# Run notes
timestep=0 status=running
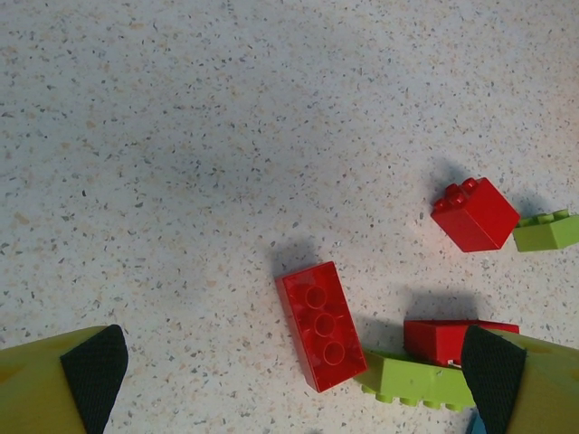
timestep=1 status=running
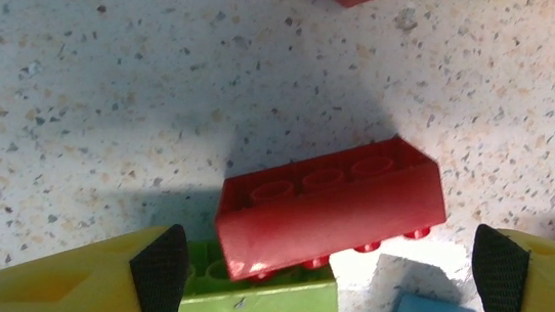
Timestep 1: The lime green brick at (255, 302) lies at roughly 11 cm from the camera.
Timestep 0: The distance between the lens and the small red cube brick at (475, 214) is 23 cm.
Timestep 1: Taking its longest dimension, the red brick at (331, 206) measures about 6 cm.
